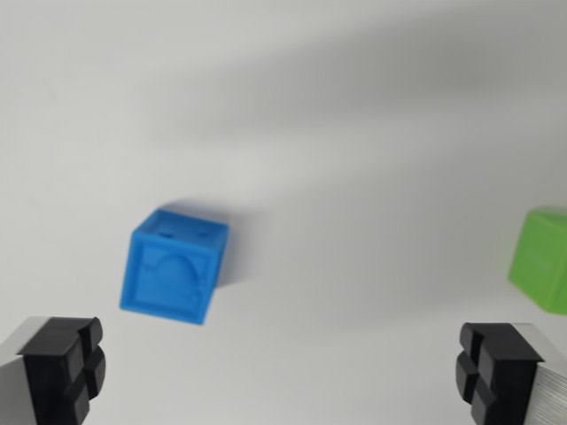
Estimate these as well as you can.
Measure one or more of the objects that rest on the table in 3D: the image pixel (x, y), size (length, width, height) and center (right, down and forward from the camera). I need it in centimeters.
- blue cube block: [174, 262]; [5.4, 5.3, 5.7]; [-6.9, 3.4, 30.2] cm

